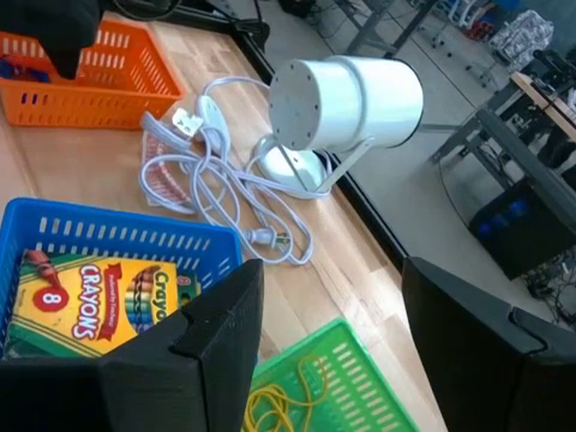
### Range to the surface at column 515, row 28?
[1] 39.96 m
[2] 19.18 m
[3] 4.42 m
[4] 9.21 m
3

### If I'm looking through this camera, how far away is the surface at column 501, row 401?
[1] 0.13 m
[2] 0.03 m
[3] 0.06 m
3

### What's the z-distance of the surface at column 391, row 177 from the camera?
[1] 2.55 m
[2] 0.75 m
[3] 1.38 m
1

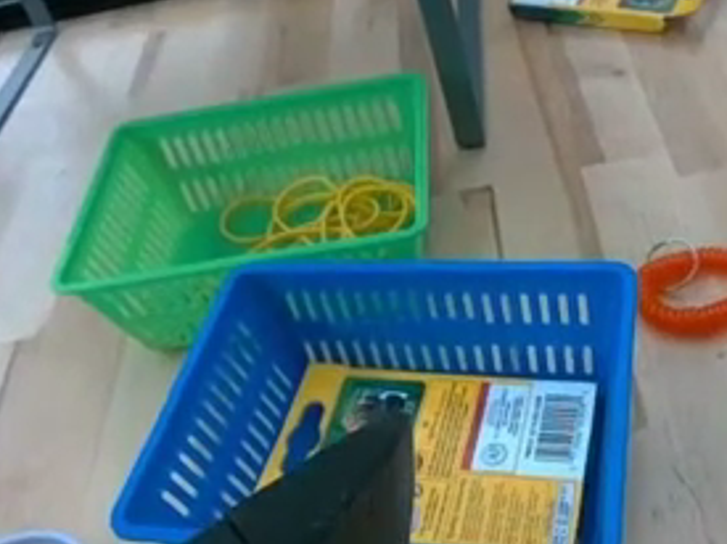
### Range to the surface at column 3, row 244?
[1] 0.49 m
[2] 0.24 m
1

### If I'm looking through this camera, how far away is the surface at column 376, row 408?
[1] 0.32 m
[2] 0.22 m
[3] 0.15 m
1

### What's the z-distance of the surface at column 374, row 291 from the camera?
[1] 0.22 m
[2] 0.32 m
2

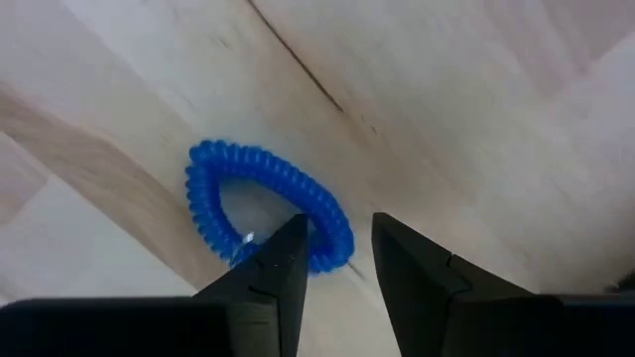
### Range to the surface at column 217, row 20?
[1] 0.04 m
[2] 0.10 m
[3] 0.02 m
2

### If I'm looking through this camera, how far away is the surface at column 556, row 122?
[1] 0.03 m
[2] 0.11 m
[3] 0.05 m
2

### What's the z-distance of the surface at column 355, row 239 from the camera?
[1] 0.56 m
[2] 0.12 m
[3] 0.26 m
[4] 0.06 m
2

